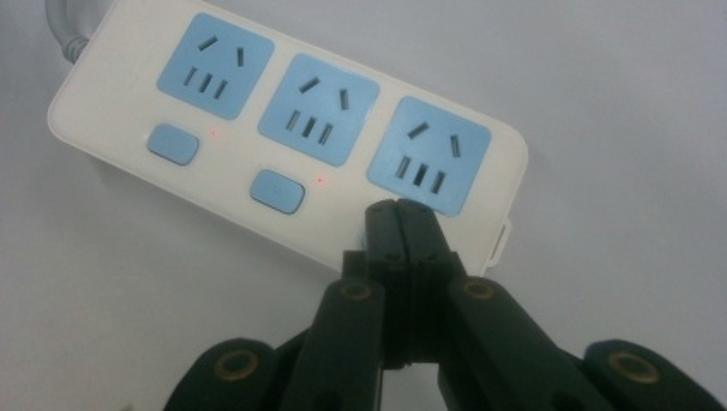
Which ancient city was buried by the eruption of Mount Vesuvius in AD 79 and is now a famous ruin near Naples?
Pompeii

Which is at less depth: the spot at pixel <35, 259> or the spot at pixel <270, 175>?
the spot at pixel <270, 175>

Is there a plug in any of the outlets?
No, all of the outlets are empty.

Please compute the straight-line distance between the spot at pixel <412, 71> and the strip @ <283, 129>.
roughly 6.9 cm

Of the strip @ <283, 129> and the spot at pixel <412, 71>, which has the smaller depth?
the strip @ <283, 129>

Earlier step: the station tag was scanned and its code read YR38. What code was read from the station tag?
YR38

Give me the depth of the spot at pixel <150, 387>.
roughly 14.8 cm

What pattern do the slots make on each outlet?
Each outlet has two angled slots above a row of three slots.

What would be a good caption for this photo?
A black gripper reaches over a white power strip with blue socket panels.

